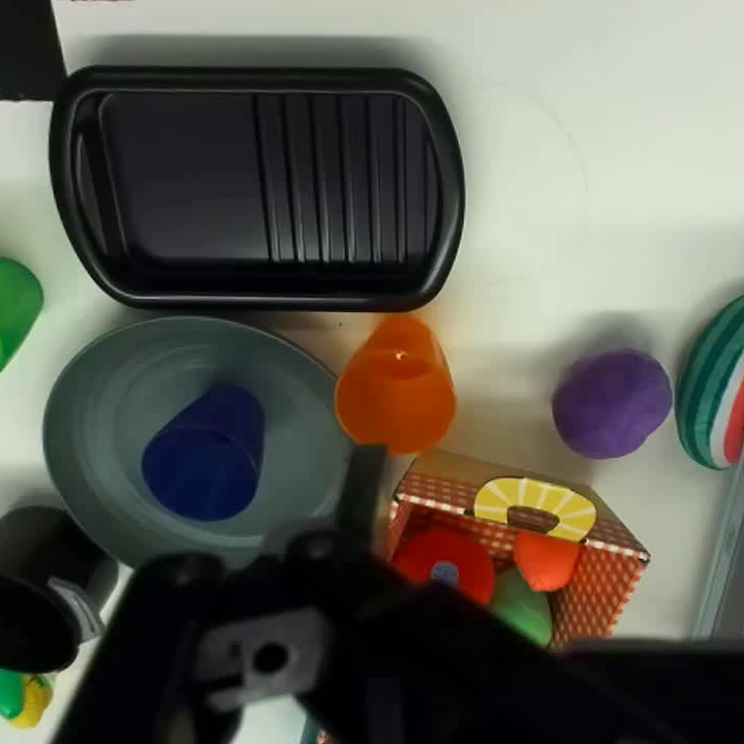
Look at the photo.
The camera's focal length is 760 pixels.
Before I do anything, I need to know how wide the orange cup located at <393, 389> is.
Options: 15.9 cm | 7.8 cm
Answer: 7.8 cm
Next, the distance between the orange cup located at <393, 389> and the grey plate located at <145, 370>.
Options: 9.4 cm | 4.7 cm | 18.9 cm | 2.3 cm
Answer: 18.9 cm
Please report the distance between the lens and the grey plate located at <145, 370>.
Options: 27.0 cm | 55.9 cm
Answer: 55.9 cm
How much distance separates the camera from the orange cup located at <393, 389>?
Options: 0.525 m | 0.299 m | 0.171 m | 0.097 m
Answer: 0.525 m
